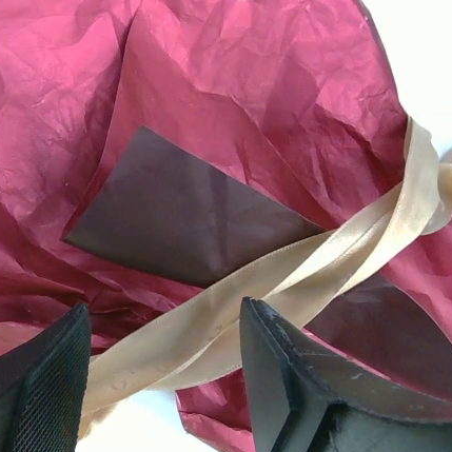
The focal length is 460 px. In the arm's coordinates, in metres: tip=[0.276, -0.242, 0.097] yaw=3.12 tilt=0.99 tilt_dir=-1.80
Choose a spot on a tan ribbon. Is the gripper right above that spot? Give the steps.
Tan ribbon: at (180, 352)
Going straight down, the gripper lands at: (140, 308)
Gap right in the image ≈ 0.008 m
Gap up in the image ≈ -0.015 m
Image right, in the arm's axes = (cos(yaw), sin(yaw)) = (cos(3.12), sin(3.12)) = (-1.000, 0.022)
Image up, in the arm's axes = (-sin(yaw), cos(yaw)) = (-0.022, -1.000)
Move = gap right × image right + gap up × image up = 0.008 × (-1.000, 0.022) + (-0.015) × (-0.022, -1.000) = (-0.008, 0.015) m
Goal = tip + move = (0.276, -0.242) + (-0.008, 0.015) = (0.268, -0.227) m
Length of the move = √((-0.008)² + 0.015²) = 0.017 m
Lined up (within 0.02 m)? 0.017 < 0.02, so yes
